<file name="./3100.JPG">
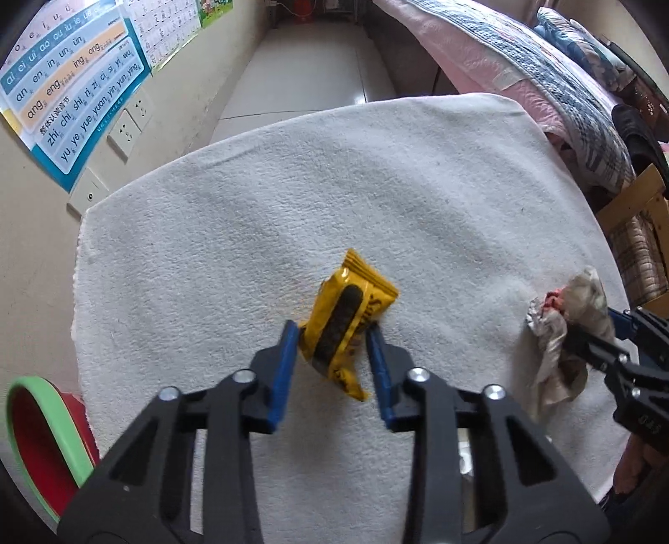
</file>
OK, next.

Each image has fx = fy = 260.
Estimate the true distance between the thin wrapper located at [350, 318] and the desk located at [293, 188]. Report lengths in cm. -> 10.8
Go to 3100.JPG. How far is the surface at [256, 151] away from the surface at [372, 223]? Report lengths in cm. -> 11.0
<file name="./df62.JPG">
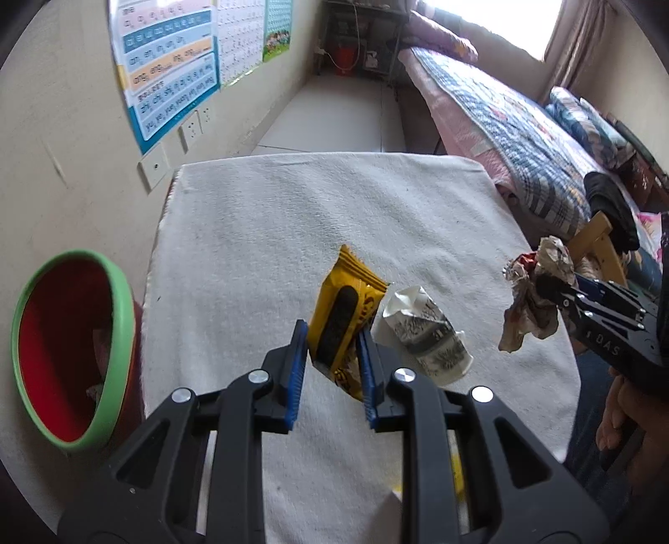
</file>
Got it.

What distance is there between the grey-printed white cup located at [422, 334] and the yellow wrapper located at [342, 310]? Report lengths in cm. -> 12.8
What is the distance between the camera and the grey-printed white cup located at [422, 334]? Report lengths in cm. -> 20.0
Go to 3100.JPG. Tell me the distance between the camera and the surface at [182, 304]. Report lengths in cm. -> 14.2
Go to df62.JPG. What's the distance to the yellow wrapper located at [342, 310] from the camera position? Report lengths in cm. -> 10.2
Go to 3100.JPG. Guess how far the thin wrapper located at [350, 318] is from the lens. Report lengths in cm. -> 10.5
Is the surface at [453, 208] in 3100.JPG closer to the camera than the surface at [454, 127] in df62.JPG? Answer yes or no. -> yes
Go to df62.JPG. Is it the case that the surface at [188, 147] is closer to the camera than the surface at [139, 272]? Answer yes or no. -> no
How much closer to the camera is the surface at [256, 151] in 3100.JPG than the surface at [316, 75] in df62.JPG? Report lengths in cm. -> 158.1
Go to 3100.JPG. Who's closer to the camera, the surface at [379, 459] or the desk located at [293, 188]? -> surface at [379, 459]
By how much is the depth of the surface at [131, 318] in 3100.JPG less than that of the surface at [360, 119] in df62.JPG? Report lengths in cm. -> 123.9
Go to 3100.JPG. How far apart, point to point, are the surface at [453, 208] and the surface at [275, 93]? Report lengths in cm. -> 107.8
